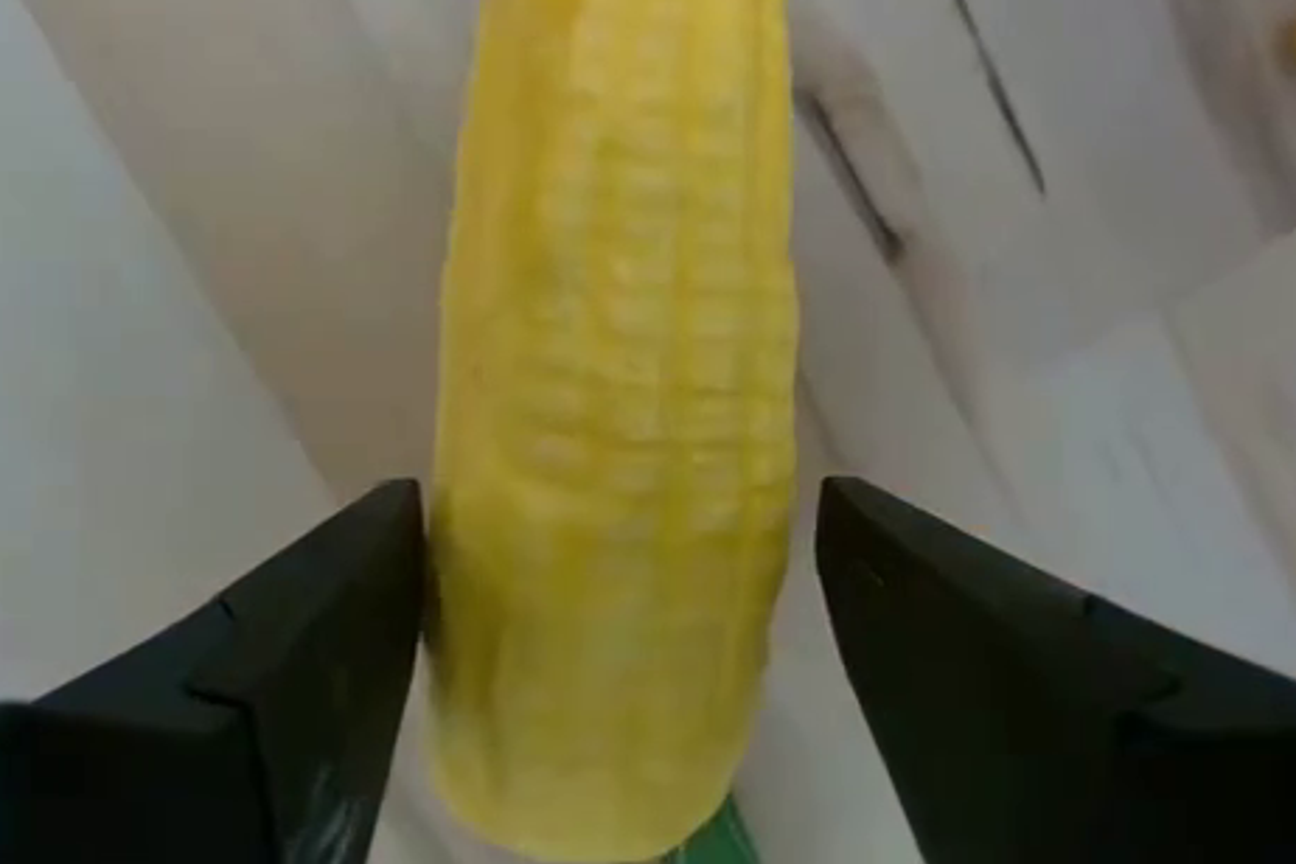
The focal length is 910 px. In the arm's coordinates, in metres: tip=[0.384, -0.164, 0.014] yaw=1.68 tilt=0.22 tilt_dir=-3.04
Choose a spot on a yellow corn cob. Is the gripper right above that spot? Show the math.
Yellow corn cob: at (607, 363)
Going straight down, the gripper lands at: (625, 524)
Gap right in the image: about -0.004 m
Gap up in the image: about 0.022 m
Image right, in the arm's axes = (cos(yaw), sin(yaw)) = (cos(1.68), sin(1.68)) = (-0.109, 0.994)
Image up, in the arm's axes = (-sin(yaw), cos(yaw)) = (-0.994, -0.109)
Move = gap right * image right + gap up * image up = -0.004 * (-0.109, 0.994) + 0.022 * (-0.994, -0.109) = (-0.021, -0.006) m
Goal = tip + move = (0.384, -0.164) + (-0.021, -0.006) = (0.363, -0.170) m
Distance to move = sqrt((-0.021)^2 + (-0.006)^2) = 0.022 m
Lined up (within 0.02 m)? 0.022 >= 0.02, so no
